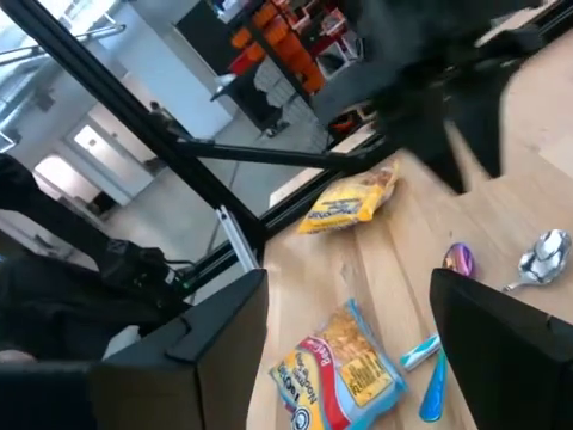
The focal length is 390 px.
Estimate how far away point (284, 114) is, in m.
2.85
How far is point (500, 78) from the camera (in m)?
0.26
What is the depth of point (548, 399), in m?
0.06
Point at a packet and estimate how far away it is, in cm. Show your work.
Location: (339, 381)
Edges: (287, 407), (380, 350)
Apparent span = √((380 − 287)² + (407 − 350)²) = 109 px
True span ≈ 10.0 cm
Distance from the camera = focal length × true span / apparent span = 390 × 10.0 / 109 = 35.8 cm
